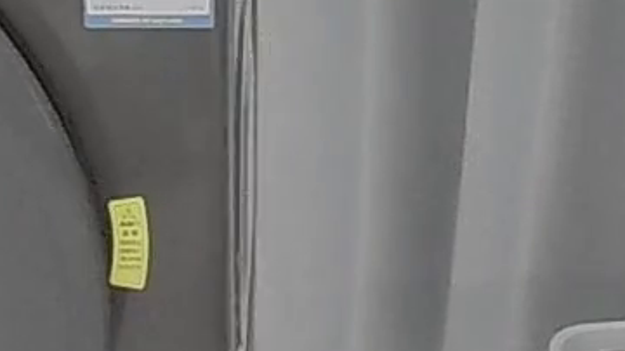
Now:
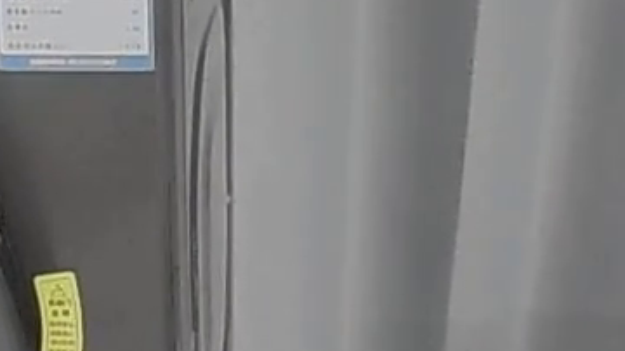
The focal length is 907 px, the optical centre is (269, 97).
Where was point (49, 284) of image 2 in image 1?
[121, 208]
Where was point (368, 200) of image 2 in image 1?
[378, 170]
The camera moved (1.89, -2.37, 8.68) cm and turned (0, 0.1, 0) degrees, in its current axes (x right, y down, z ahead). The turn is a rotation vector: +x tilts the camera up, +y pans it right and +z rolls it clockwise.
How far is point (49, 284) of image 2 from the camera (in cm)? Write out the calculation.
Same point in image 1: (121, 208)
Lens distortion: small
Corrected for the turn = (121, 208) rotated by (0, -0.1, 0) degrees = (119, 208)
Shift in y = 208 - 284 = -76 px
Pixels from centre = 208 - 97 = 111 px
Depth = (focal length · move down - pixels from centre · move ahead) / shift = (907 · (-2.37) - 111 · 8.68) / (-76) = (-2149.59 - 963.48) / (-76) = -3113.07 / (-76) = 41.0 cm
